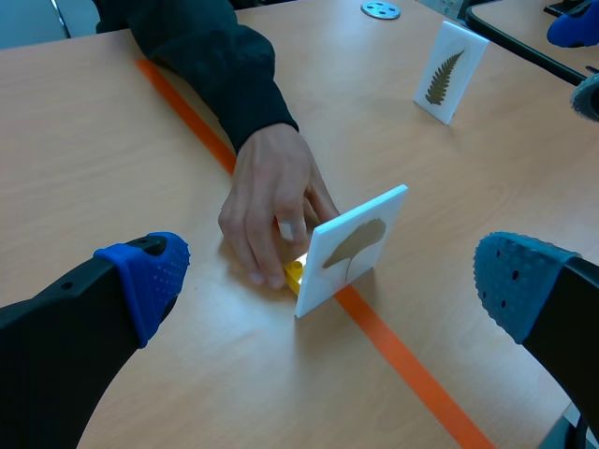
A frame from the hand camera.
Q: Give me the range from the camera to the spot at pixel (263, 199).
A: About 11 in from the camera.
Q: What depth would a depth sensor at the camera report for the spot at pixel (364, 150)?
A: The spot at pixel (364, 150) sits about 16 in away.
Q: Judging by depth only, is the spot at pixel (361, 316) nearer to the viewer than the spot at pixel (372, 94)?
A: Yes
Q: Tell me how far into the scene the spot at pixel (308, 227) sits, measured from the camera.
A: Close to 14 in.
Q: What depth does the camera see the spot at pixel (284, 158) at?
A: I'd estimate 12 in.
